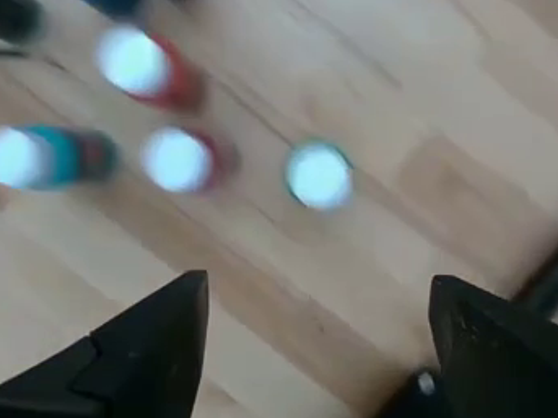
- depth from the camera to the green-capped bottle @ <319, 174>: 9.3 in
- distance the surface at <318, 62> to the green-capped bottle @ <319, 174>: 4.7 in
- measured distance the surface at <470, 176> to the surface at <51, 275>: 11.1 in
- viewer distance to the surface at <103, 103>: 13.3 in
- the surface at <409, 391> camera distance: 12.7 in
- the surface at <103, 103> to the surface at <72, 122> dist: 1.0 in
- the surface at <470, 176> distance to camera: 13.0 in
